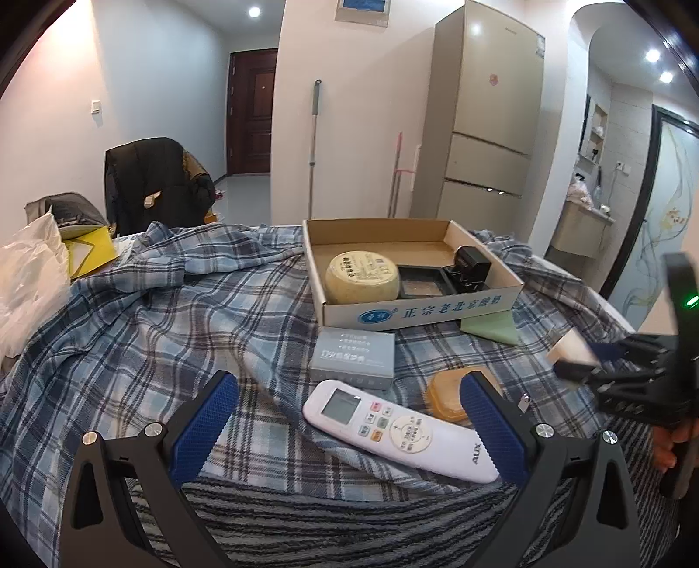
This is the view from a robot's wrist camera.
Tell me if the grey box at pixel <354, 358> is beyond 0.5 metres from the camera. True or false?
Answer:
false
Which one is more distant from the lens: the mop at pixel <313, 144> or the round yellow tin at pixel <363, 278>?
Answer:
mop
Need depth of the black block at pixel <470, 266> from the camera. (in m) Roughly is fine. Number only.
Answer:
0.30
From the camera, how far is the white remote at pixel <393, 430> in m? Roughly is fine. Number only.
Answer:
0.16
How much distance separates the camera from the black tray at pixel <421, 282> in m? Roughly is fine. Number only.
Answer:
0.32
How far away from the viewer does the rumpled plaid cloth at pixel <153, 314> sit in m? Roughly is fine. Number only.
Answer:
0.24
